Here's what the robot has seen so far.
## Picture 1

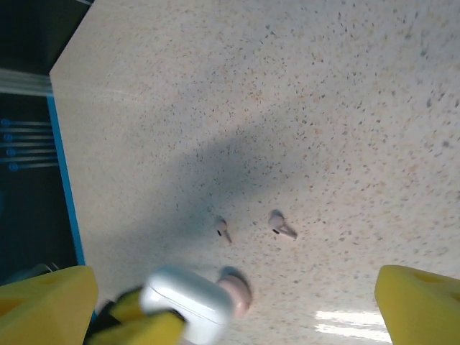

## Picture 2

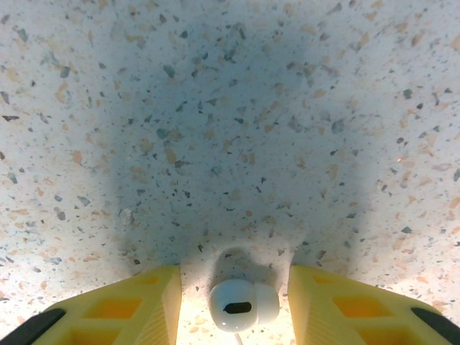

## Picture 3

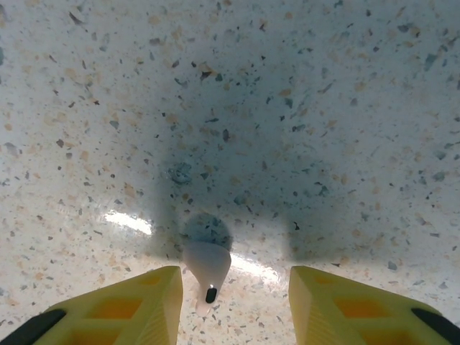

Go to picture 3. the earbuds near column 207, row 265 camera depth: 0.091 m
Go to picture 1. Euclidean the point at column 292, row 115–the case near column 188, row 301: 0.190 m
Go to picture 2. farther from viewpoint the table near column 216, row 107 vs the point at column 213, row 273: the point at column 213, row 273
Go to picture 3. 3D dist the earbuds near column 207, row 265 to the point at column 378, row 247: 0.060 m
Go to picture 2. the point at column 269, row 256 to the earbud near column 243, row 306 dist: 0.017 m
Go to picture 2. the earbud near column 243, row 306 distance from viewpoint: 0.082 m
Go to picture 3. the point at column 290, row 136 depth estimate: 0.087 m
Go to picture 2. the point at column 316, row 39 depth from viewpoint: 0.064 m
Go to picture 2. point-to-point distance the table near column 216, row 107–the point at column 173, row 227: 0.038 m
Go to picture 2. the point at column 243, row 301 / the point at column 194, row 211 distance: 0.029 m
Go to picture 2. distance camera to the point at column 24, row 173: 0.080 m
